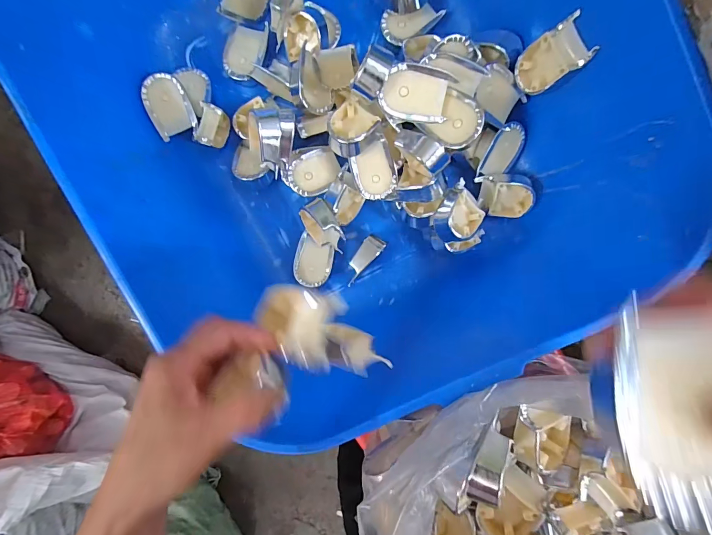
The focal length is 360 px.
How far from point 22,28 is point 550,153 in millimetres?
556

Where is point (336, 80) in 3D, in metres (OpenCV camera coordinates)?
(-0.022, -0.209, 0.400)

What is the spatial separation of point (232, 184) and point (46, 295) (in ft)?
2.96

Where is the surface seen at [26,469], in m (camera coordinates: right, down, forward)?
(-0.692, 0.424, 0.750)

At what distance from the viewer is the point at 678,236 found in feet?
1.01

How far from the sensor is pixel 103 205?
34.4 cm

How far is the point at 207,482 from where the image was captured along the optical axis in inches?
38.14

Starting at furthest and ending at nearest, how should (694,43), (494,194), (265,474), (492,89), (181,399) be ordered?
(265,474)
(494,194)
(492,89)
(694,43)
(181,399)

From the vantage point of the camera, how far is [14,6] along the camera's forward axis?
0.33 meters

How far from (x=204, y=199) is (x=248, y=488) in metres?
0.91

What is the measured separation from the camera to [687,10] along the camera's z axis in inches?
10.63

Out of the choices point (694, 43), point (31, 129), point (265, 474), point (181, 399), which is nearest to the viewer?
point (181, 399)

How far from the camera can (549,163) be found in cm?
41.9

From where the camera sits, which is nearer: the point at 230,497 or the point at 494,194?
the point at 494,194

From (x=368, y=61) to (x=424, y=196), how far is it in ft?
0.51

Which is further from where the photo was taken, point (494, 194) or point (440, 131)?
point (494, 194)

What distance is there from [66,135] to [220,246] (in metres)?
0.18

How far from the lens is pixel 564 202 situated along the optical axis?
40.4 centimetres

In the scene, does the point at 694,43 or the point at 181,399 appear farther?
the point at 694,43

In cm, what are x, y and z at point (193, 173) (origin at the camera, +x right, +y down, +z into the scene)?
(-20.2, -11.6, 44.2)

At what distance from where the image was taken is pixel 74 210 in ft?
1.06

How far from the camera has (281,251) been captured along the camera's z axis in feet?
1.59

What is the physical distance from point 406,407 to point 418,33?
418mm
